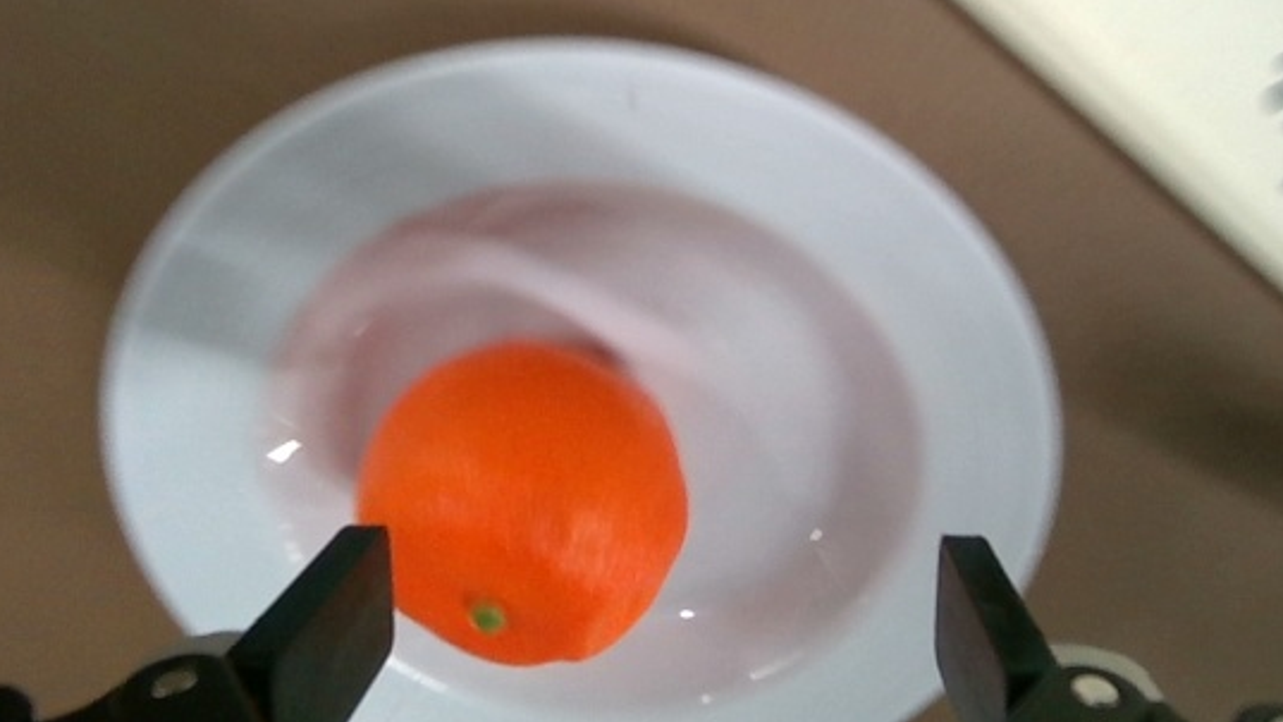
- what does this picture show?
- a gripper's two dark jaws are over a shiny white dish with an orange fruit in it, on a brown surface.
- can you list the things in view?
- an orange fruit, a white dish, two dark gripper fingers, a brown surface and part of a cream-colored object in the corner.
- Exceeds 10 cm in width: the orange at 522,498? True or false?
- False.
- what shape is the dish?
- it's round with a wide rim.
